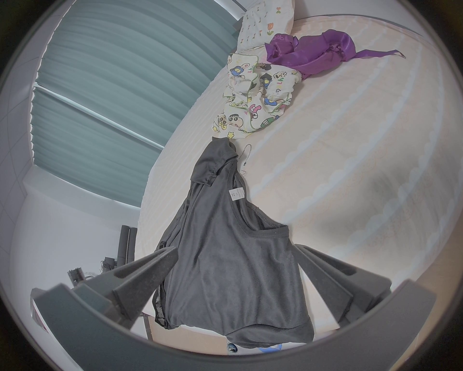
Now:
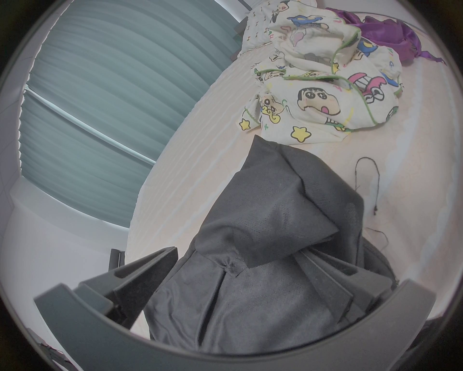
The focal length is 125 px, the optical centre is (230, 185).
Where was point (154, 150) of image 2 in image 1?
[162, 136]
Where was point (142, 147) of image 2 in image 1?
[151, 134]
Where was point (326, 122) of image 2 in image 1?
[239, 130]
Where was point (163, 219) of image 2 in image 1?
[172, 184]
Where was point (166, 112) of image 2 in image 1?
[171, 103]
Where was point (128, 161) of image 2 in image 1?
[139, 146]
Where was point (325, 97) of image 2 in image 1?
[236, 119]
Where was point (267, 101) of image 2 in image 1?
[221, 118]
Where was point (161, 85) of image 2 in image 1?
[167, 80]
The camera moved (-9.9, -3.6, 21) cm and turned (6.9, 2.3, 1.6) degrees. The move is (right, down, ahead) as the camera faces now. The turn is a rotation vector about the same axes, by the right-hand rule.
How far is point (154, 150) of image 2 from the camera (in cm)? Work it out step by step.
In image 1: (162, 136)
Lens distortion: too large to triangulate
Depth by eye: about 129.0 cm
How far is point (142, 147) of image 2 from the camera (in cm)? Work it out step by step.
In image 1: (151, 134)
Lens distortion: too large to triangulate
Depth by eye: about 121.1 cm
